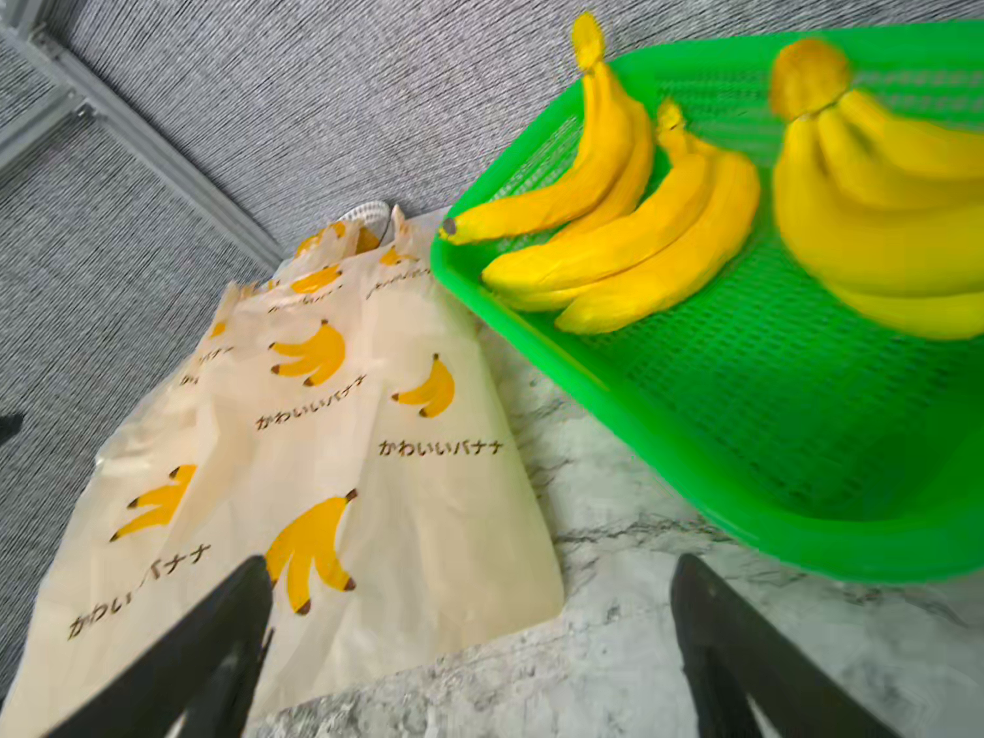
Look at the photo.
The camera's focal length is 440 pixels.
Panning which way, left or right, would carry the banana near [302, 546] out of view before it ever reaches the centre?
Right.
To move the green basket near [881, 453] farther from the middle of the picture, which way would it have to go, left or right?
Right.
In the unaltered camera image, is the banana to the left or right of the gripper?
Left.
